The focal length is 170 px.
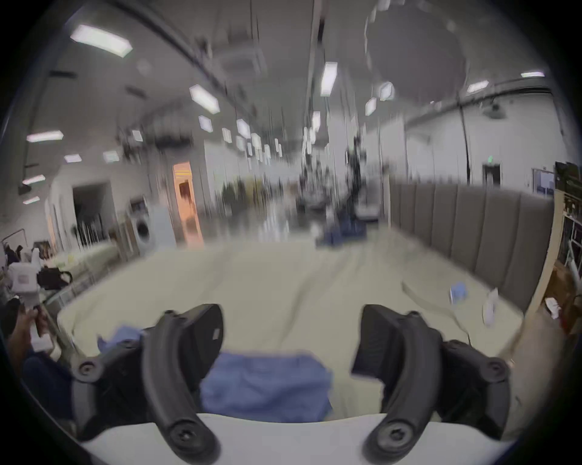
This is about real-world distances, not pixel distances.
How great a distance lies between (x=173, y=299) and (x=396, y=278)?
98.1 centimetres

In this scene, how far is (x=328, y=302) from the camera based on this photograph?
563 millimetres

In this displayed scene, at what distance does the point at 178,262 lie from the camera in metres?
1.104

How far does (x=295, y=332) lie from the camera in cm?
43.8

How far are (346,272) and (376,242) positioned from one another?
499 millimetres

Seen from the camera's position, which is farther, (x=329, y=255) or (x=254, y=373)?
(x=329, y=255)

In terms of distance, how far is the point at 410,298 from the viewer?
0.480 m

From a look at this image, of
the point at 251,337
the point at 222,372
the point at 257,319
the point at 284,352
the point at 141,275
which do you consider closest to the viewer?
the point at 222,372

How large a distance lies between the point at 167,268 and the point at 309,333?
1.096 m

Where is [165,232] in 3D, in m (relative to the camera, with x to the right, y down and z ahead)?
(-2.326, 0.001, 2.648)

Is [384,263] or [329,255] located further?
[329,255]

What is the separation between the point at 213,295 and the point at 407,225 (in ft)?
3.760

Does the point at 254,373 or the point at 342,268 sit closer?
the point at 254,373

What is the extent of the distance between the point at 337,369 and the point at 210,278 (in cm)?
74.4

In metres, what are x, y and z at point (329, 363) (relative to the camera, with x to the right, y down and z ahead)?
(0.090, 0.304, 0.319)

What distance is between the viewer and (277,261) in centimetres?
101.9

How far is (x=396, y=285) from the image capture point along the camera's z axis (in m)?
0.578

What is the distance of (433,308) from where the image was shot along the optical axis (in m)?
0.395

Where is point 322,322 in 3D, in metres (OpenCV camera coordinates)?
(0.094, 0.269, 0.470)

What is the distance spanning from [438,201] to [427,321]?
1.918ft

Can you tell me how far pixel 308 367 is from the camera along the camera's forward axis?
11.90 inches

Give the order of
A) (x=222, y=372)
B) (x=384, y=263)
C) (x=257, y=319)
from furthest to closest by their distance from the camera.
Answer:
(x=384, y=263) → (x=257, y=319) → (x=222, y=372)

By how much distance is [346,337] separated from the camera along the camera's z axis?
0.394m
